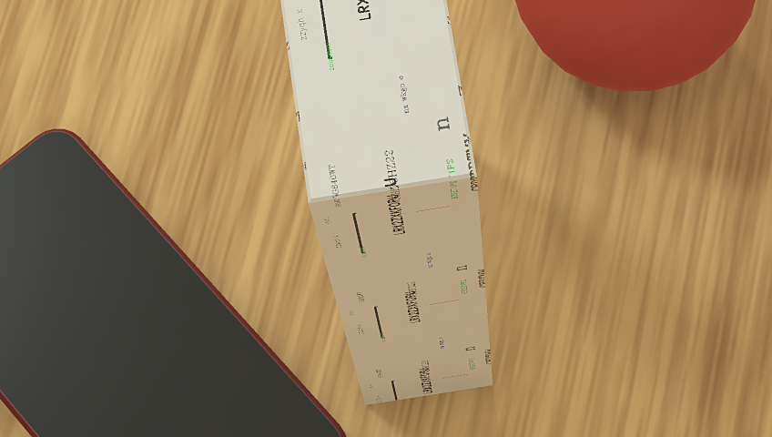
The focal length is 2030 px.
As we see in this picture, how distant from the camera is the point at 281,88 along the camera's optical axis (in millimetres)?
698

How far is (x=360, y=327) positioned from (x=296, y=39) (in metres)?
0.107

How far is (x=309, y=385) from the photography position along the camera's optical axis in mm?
658

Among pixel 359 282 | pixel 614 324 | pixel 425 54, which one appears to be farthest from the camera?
pixel 614 324

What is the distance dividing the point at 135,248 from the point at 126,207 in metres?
0.015

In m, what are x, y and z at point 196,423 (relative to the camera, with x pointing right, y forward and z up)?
(-0.061, 0.647, -0.066)

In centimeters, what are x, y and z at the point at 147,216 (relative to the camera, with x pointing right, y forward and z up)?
(-8.0, 67.6, 0.1)

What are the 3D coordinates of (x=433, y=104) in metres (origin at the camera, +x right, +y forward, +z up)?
(0.012, 0.500, 0.028)

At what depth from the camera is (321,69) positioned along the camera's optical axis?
506 millimetres

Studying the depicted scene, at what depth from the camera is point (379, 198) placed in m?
0.497

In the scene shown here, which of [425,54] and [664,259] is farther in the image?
[664,259]

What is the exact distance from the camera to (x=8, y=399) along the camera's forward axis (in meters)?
0.655

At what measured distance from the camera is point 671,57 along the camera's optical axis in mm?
640

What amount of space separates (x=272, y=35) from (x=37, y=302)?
0.409 ft

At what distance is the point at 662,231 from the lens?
669mm

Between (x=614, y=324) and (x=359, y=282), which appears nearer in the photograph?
(x=359, y=282)

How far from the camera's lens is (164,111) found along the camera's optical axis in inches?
27.49

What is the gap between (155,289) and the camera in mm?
665

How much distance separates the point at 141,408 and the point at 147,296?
3.8 cm

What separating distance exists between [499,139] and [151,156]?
11.9cm

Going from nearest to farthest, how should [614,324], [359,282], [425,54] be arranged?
[425,54]
[359,282]
[614,324]

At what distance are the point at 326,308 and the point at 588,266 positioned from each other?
8.7 cm

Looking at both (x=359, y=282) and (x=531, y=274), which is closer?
(x=359, y=282)
